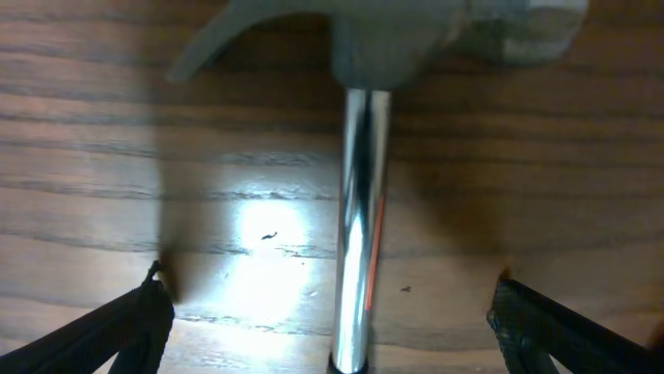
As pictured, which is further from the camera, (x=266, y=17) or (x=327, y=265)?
(x=327, y=265)

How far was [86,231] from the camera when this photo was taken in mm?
90

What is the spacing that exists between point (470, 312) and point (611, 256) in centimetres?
4.0

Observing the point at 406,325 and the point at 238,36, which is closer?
the point at 238,36

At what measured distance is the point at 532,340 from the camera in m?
0.08

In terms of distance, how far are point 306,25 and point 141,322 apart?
0.08 m

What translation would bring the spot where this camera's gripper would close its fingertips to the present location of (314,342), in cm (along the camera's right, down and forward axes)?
(-0.4, 1.5, 1.2)

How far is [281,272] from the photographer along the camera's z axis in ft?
0.31

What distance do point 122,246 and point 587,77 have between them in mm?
120

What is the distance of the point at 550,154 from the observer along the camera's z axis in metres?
0.08

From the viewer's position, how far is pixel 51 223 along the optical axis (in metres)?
0.09

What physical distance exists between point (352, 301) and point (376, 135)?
0.04 meters

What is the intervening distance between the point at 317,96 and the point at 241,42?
19 mm

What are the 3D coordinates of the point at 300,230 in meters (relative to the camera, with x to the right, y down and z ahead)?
(-0.007, 0.012, 0.088)

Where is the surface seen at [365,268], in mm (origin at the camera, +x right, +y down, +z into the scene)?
(9, 20, 83)

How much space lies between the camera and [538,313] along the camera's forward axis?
0.07 meters

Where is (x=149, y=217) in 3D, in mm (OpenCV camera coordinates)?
(-47, 8, 88)

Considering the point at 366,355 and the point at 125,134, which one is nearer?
the point at 125,134

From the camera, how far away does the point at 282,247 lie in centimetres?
9.1

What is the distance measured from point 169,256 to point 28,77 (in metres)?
0.05

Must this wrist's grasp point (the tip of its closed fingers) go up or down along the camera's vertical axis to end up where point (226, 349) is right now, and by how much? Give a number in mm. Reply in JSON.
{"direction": "down", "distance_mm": 19}

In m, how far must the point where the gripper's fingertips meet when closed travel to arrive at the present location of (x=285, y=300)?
0.01

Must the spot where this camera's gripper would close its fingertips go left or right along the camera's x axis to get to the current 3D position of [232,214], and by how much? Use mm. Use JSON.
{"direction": "left", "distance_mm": 24}

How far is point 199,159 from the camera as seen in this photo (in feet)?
0.26

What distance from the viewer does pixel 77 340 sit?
64mm
